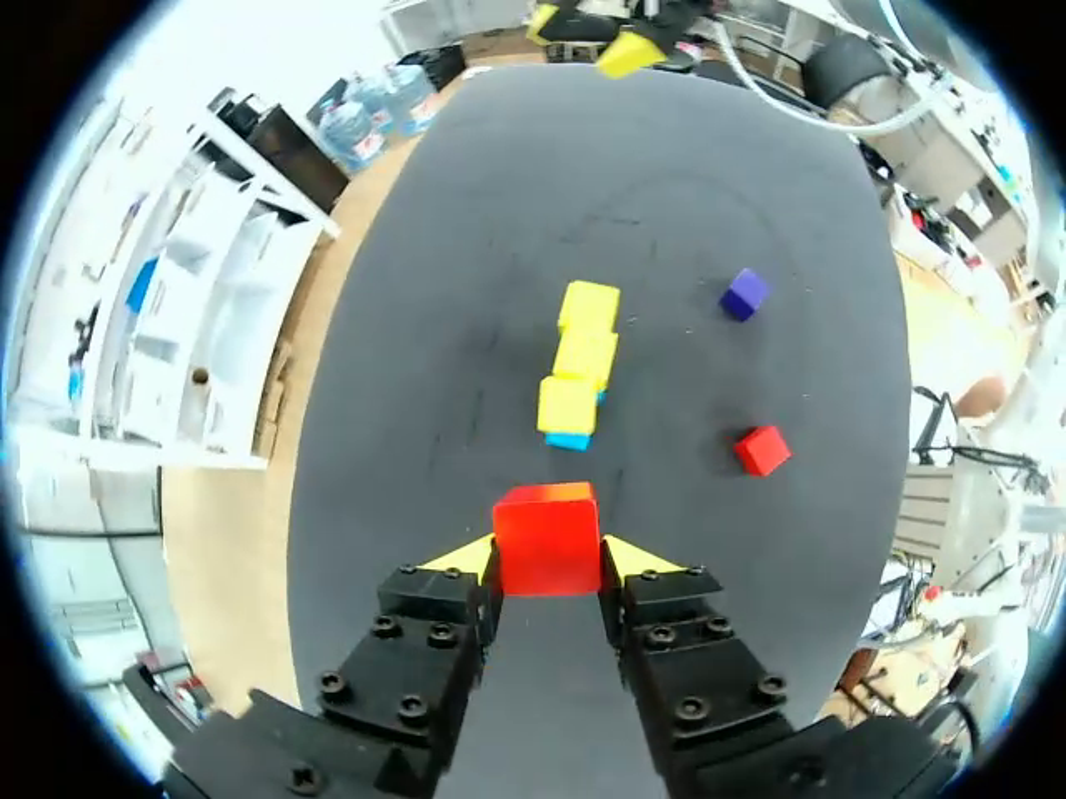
1. Which side of the small purple cube at (750, 290), left or right as the camera sees it, would you poke so that it slides farther from the yellow cube at (568, 400)?
left
2. In this photo, which edge of the yellow cube at (568, 400) faces toward the small purple cube at (750, 290): right or left?
right
3. Sliding a ruler held flat across the picture from its top edge downward, which of the red cube at (545, 525) or the yellow cube at (568, 400) does the ruler reach first?
the yellow cube
